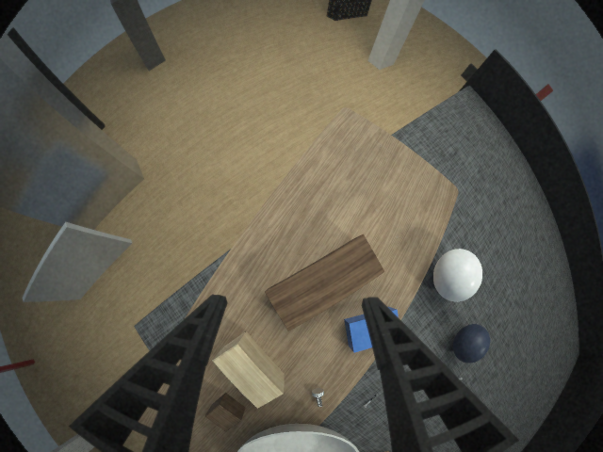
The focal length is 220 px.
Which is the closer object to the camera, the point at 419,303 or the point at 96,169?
the point at 419,303

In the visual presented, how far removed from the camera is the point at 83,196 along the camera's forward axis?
0.866m

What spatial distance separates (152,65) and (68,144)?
149.9 centimetres

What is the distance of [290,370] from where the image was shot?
223 millimetres

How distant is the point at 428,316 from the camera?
0.800ft

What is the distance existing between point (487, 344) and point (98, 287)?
6.306 ft

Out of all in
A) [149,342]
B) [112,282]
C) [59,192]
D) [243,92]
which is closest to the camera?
[149,342]

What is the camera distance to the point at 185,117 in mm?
1335

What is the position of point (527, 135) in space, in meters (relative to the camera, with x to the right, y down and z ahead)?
(0.523, -0.211, 0.286)

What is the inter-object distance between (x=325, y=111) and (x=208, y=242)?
1.151 metres

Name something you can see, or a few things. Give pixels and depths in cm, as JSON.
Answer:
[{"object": "bolt", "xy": [317, 394], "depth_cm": 20.6}, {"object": "ball", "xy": [458, 275], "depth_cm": 19.8}, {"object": "block", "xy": [251, 370], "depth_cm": 17.7}]

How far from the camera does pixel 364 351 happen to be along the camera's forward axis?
0.232 m

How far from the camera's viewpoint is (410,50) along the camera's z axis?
1.675m

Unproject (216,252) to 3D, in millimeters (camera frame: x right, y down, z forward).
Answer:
(-478, 150, 1169)

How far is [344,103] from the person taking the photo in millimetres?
1420

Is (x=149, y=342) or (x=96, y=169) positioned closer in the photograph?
(x=149, y=342)

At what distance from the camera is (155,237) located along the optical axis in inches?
45.67

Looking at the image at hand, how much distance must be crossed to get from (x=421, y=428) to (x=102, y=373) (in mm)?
2092
